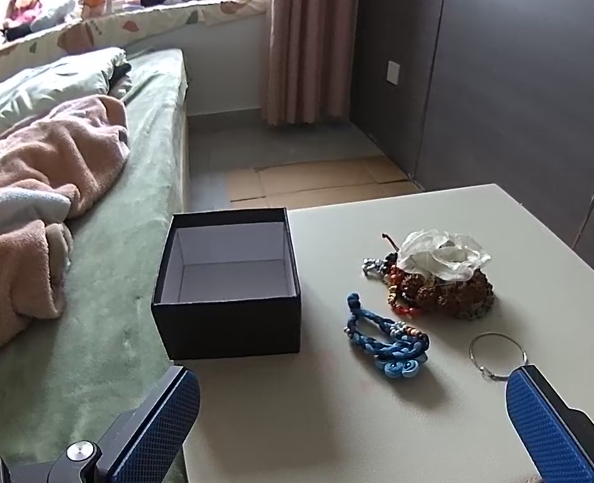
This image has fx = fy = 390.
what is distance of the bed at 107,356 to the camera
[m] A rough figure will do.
0.28
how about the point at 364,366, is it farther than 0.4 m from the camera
No.
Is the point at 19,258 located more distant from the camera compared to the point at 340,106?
No.
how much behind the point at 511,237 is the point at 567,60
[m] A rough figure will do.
0.23
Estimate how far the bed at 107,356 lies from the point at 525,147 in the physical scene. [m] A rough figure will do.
0.97
